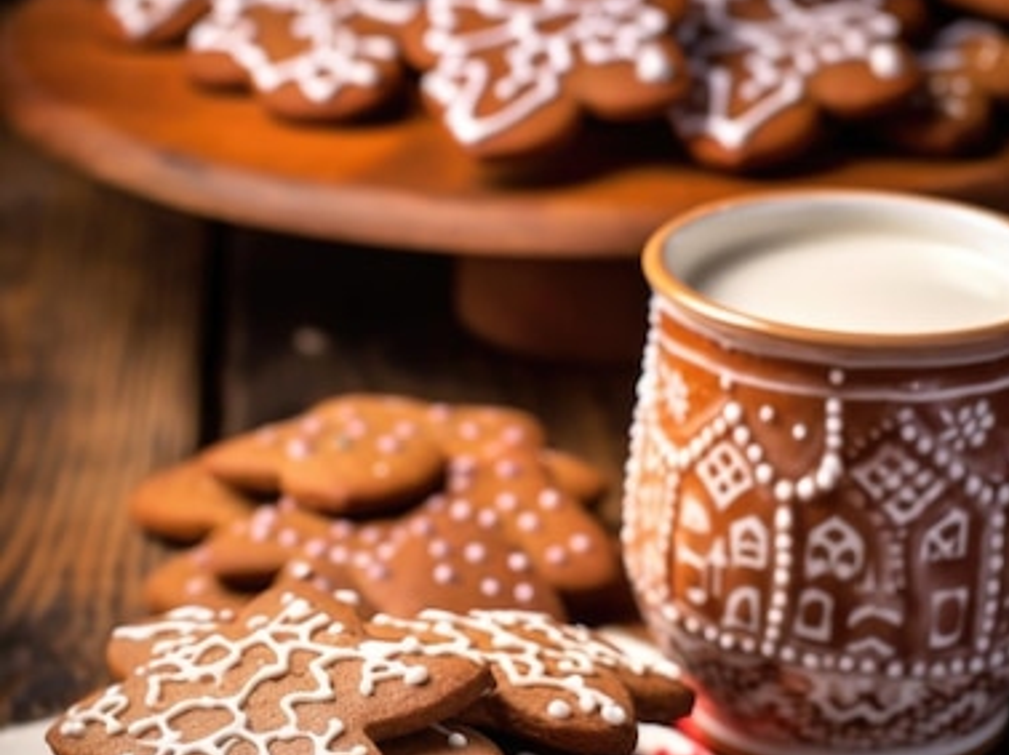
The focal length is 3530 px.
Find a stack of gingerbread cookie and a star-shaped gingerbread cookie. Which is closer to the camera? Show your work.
Stack of gingerbread cookie: at (388, 510), depth: about 72.3 cm
Star-shaped gingerbread cookie: at (252, 729), depth: about 57.5 cm
Depths: 57.5 < 72.3
Closer to the camera: star-shaped gingerbread cookie
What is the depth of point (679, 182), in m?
0.781
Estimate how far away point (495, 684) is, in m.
0.587
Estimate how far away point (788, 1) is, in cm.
82.0
